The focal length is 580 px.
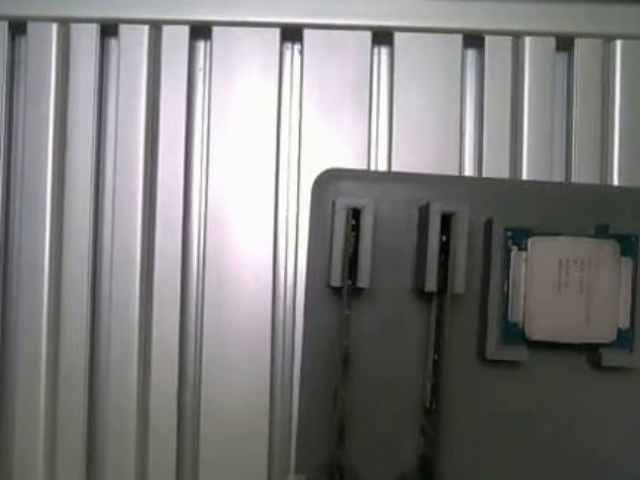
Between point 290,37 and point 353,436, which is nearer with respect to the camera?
point 353,436

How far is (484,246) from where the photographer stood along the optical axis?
0.239m

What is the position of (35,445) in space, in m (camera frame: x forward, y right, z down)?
(0.238, -0.122, 0.088)

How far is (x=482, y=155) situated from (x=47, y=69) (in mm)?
192

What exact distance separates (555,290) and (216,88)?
164 millimetres

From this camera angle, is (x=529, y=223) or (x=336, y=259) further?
(x=529, y=223)

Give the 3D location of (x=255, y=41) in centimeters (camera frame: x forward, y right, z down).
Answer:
(25.5, -2.8, -8.6)

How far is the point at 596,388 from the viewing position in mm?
238

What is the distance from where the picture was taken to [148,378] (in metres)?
0.242

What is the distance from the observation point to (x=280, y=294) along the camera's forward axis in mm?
248

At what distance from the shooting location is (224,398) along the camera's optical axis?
9.54 inches

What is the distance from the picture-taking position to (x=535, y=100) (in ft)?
0.839

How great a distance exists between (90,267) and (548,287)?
0.190 meters

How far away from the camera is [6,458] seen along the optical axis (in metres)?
0.238

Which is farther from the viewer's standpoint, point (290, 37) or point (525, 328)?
point (290, 37)

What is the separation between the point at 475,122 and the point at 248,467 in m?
0.179

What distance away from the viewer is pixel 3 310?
24.4 cm

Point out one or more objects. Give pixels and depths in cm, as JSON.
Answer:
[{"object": "silver processor chip", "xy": [567, 289], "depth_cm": 22.8}]
